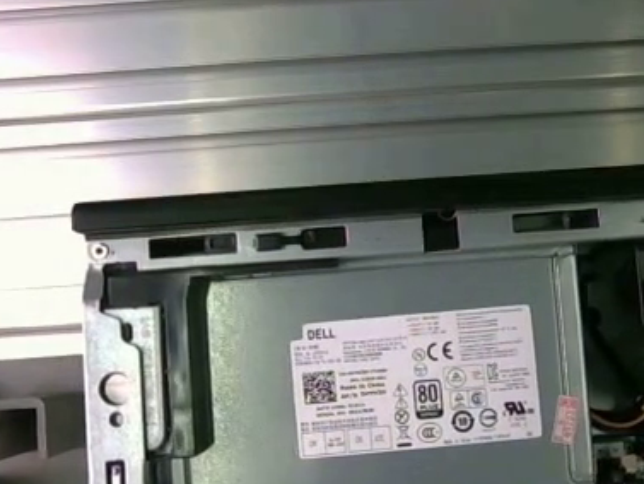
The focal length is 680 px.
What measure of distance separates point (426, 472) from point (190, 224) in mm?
106

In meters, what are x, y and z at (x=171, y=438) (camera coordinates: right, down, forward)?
(-0.045, 0.059, 0.203)

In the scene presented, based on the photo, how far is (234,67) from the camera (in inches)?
15.59

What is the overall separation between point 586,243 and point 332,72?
22.0cm

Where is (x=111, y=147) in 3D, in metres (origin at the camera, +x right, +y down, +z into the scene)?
(-0.117, -0.052, 0.395)

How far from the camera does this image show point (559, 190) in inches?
8.06

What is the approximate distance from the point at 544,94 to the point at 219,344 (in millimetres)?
257

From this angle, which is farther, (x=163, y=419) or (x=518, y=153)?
(x=518, y=153)

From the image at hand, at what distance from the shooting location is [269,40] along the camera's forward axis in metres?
0.40

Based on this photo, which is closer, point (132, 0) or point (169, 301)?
point (169, 301)

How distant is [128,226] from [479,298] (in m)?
0.11

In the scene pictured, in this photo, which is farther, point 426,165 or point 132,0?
point 132,0

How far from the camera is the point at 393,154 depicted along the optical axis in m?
0.38

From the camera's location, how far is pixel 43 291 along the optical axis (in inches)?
15.21

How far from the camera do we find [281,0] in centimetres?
39.9

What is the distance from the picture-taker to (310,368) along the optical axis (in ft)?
0.70

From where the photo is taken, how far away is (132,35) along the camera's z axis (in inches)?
15.86
